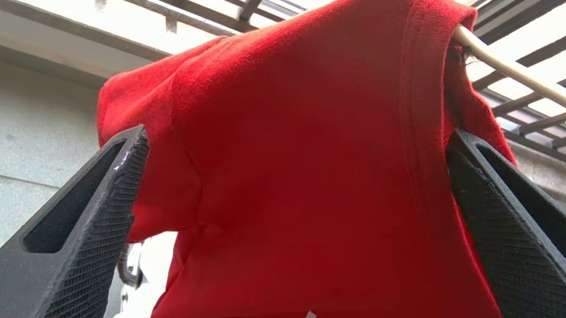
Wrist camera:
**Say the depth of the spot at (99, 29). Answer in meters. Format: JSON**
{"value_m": 0.627}

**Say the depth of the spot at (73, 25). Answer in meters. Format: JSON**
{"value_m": 0.620}

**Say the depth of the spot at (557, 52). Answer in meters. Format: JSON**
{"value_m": 0.755}

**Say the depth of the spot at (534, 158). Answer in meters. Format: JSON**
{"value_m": 1.218}

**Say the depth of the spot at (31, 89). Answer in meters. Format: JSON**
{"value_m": 0.787}

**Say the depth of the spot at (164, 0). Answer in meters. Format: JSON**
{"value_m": 0.695}

